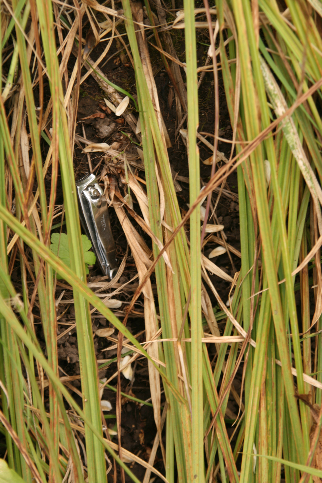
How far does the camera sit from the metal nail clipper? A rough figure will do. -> Roughly 20 centimetres
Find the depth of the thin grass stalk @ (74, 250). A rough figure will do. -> Roughly 16 centimetres
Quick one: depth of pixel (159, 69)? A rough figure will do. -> Roughly 20 centimetres
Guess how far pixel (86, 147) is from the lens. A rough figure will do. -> Roughly 20 centimetres
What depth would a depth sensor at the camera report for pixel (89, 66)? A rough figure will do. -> Roughly 20 centimetres
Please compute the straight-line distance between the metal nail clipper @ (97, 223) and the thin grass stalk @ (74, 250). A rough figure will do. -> Roughly 4 centimetres
